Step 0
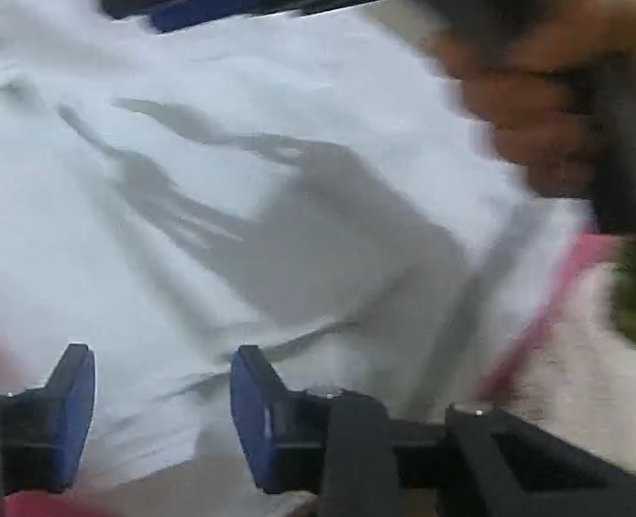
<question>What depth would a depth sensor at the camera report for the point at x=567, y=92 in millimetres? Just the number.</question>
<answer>220</answer>
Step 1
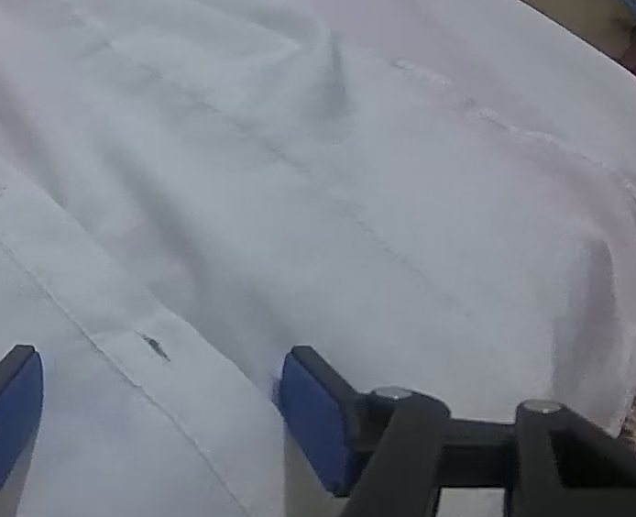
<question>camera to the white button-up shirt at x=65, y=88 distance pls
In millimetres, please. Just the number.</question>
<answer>218</answer>
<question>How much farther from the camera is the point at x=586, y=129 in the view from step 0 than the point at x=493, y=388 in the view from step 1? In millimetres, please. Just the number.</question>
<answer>55</answer>
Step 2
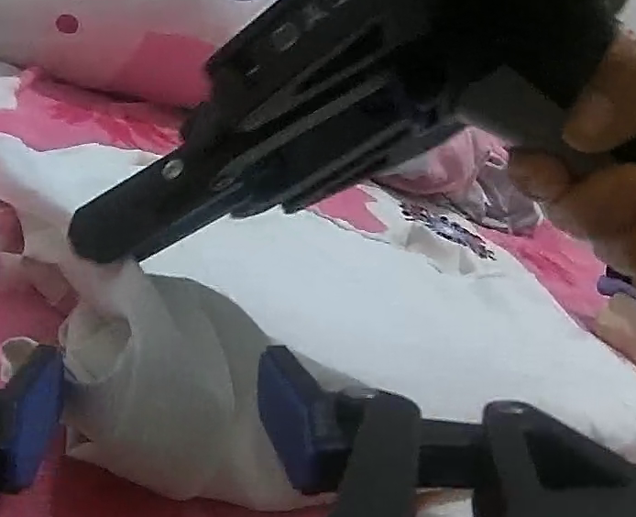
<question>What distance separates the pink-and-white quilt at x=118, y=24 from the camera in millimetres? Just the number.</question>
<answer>598</answer>
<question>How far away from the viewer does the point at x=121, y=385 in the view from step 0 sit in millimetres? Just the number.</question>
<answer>190</answer>
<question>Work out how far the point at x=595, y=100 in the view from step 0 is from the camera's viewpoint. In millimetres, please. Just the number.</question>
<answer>217</answer>
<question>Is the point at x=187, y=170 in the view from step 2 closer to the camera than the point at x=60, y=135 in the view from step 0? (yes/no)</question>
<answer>yes</answer>
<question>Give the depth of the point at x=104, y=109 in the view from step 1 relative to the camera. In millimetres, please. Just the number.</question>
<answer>215</answer>
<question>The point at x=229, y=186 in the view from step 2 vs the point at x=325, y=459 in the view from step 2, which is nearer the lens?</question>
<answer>point at x=325, y=459 in the view from step 2</answer>
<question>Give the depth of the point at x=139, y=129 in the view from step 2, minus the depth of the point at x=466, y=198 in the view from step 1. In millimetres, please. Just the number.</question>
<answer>422</answer>
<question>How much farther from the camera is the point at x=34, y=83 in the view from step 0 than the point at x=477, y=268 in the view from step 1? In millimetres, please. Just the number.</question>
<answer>84</answer>
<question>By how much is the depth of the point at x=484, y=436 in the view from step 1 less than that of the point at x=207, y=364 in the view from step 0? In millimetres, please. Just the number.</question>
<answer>106</answer>
